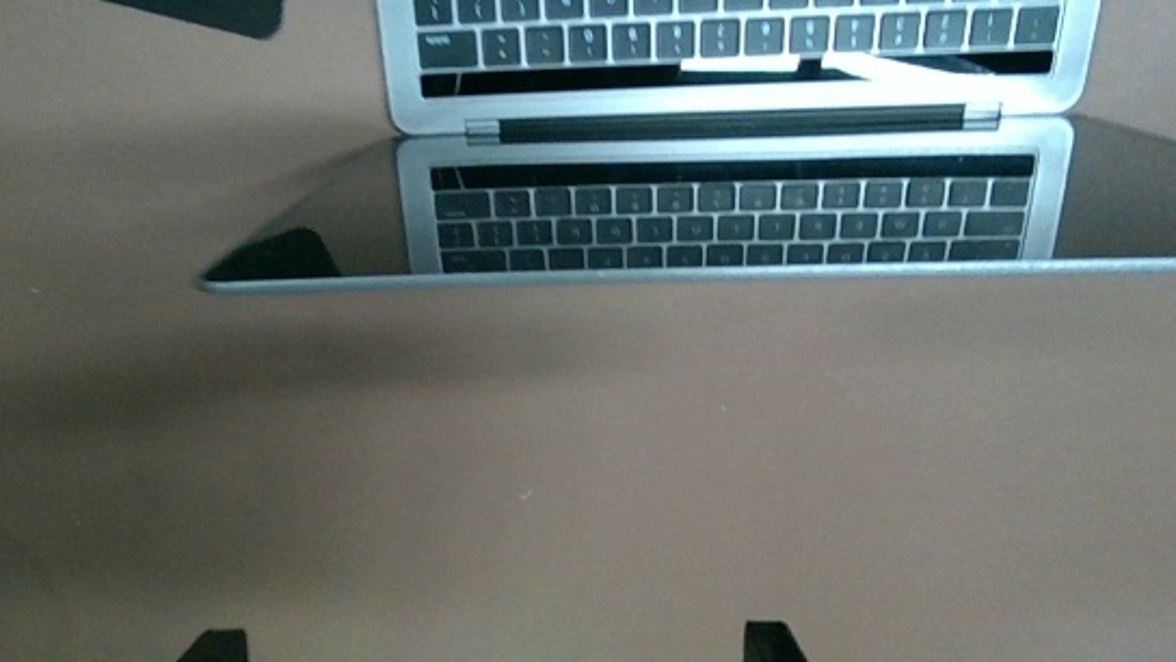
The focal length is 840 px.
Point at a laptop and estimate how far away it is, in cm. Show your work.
Pixel: (766, 35)
Opposite edges: (381, 40), (1092, 40)
Apparent size = 1092 - 381 = 711 px
Real size ≈ 30.3 cm
Depth = focal length × real size / apparent size = 840 × 30.3 / 711 = 35.8 cm
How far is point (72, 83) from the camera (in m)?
0.388
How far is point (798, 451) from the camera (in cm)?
44.7
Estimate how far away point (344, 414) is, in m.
0.453
